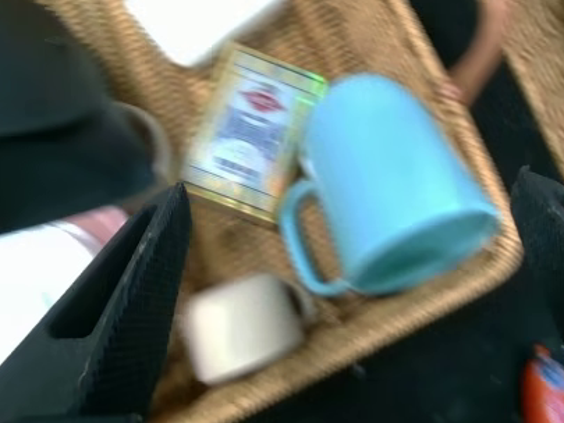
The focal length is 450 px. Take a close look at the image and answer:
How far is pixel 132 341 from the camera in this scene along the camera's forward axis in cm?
8.5

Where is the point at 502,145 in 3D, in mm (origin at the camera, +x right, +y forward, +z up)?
(154, 303, 46)

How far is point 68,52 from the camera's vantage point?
0.672 ft

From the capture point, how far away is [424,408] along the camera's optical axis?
26.3cm

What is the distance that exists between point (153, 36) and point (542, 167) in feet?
0.90

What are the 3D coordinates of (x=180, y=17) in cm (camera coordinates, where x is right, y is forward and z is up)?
(-5.7, 25.9, 11.1)

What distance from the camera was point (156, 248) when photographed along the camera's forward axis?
0.10 meters

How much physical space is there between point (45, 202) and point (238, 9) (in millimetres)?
163

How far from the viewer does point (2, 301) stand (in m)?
0.21

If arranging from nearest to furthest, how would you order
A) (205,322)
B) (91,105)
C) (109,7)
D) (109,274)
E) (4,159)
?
(109,274), (4,159), (91,105), (205,322), (109,7)

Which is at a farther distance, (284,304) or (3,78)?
(284,304)

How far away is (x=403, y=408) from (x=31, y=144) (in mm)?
235

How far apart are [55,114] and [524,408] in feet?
0.96

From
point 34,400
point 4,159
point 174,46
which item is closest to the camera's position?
point 34,400

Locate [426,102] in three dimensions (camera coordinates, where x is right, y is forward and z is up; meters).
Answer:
(0.080, 0.242, 0.060)

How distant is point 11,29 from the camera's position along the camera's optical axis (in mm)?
194

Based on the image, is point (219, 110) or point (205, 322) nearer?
point (205, 322)

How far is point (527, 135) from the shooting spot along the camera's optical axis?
306mm

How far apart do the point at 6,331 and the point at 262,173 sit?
0.15 metres

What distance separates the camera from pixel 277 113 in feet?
0.88

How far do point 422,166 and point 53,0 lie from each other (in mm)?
246

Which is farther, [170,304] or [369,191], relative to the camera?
[369,191]

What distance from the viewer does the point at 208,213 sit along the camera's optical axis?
0.27 meters
